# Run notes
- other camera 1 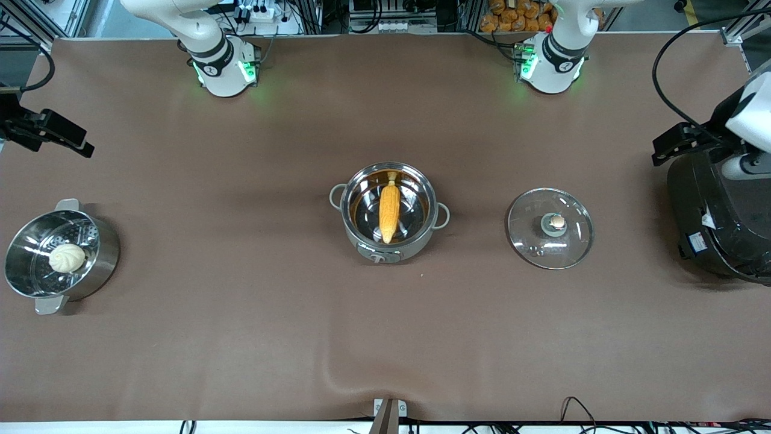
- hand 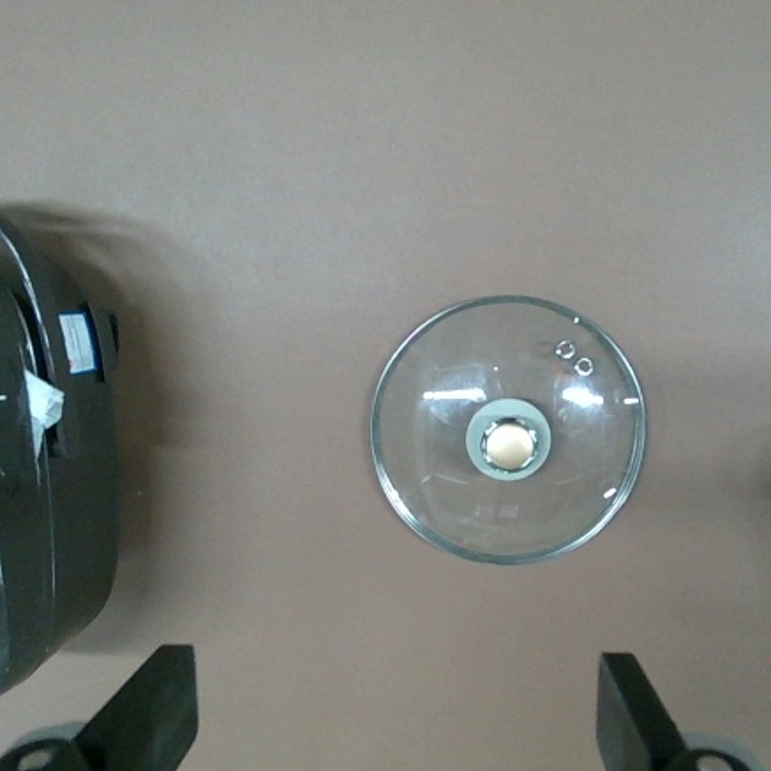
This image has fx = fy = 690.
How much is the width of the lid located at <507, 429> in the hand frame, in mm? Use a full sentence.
The width of the lid located at <507, 429> in the hand frame is 242 mm.
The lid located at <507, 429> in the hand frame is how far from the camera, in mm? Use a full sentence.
The z-distance from the camera to the lid located at <507, 429> in the hand frame is 555 mm.
